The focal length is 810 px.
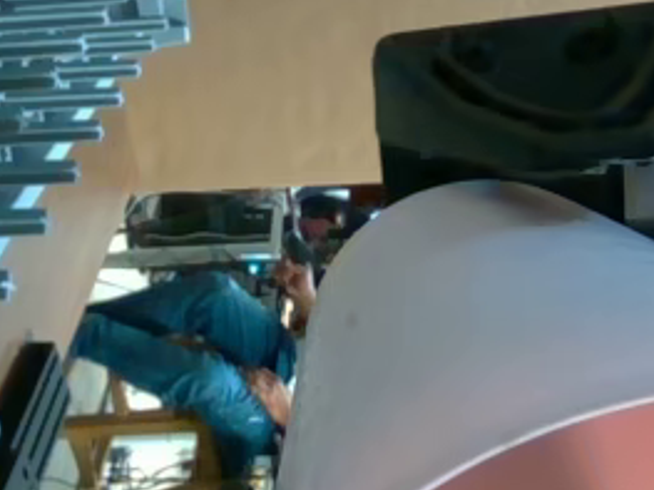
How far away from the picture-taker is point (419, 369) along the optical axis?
8.2cm

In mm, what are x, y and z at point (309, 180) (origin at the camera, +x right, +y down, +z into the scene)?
(-21, -72, 897)

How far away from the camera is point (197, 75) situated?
834 millimetres

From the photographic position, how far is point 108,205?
79.3 cm

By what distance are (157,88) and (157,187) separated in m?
0.120

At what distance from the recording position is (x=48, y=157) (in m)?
0.472

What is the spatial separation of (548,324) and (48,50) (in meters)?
0.417

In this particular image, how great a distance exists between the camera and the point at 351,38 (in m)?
0.806

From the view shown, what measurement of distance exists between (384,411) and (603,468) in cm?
6.3

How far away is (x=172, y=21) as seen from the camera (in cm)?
69.5

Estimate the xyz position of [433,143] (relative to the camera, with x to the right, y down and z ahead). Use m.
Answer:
(0.020, -0.020, 0.158)

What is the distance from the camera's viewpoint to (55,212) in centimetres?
64.9

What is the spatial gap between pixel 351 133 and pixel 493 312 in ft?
2.572

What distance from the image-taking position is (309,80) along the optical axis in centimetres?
83.5

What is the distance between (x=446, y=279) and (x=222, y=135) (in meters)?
0.792

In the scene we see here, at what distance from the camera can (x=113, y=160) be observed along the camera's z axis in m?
0.819

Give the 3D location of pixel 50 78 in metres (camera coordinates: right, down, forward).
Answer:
(-0.144, -0.087, 0.410)
